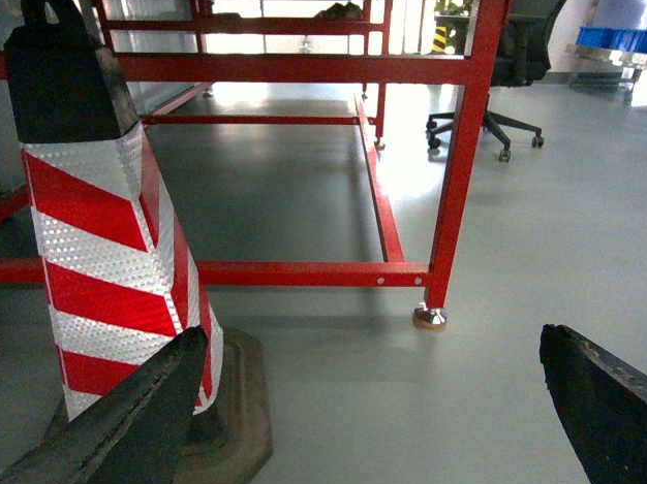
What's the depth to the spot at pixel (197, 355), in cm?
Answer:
The camera is 9.4 cm from the spot at pixel (197, 355).
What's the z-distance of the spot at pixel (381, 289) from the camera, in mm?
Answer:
Roughly 1070 mm from the viewpoint.
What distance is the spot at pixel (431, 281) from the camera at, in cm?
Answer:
The spot at pixel (431, 281) sits about 89.1 cm away.
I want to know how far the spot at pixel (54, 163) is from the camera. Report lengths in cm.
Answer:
It's roughly 46.4 cm from the lens.
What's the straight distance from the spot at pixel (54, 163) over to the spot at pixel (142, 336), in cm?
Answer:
Roughly 24.3 cm in a straight line.
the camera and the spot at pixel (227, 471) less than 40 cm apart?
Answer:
no
